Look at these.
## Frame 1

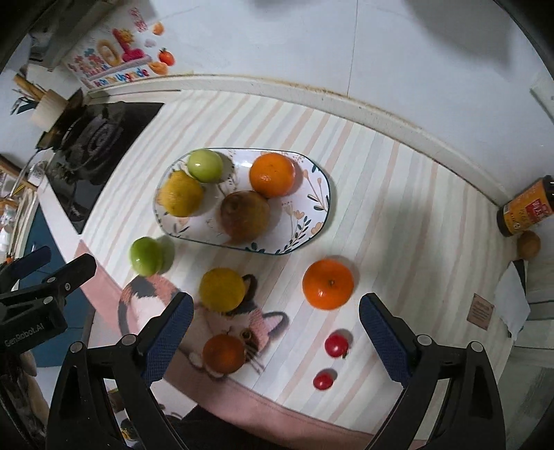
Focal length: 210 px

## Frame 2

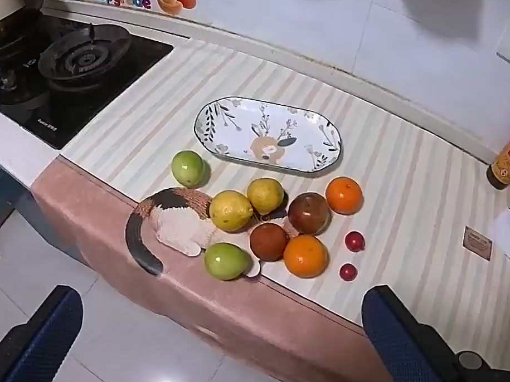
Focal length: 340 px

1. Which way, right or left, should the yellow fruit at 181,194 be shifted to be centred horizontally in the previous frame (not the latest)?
Right
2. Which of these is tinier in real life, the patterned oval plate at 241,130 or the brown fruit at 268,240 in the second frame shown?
The brown fruit
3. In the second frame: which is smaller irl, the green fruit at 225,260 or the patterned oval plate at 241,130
The green fruit
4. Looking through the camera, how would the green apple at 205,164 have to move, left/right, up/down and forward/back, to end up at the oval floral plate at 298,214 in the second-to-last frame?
133 mm right, then 72 mm down, then 9 mm forward
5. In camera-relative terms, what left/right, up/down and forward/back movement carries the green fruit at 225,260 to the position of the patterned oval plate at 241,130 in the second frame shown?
32 mm right, then 211 mm up, then 179 mm forward
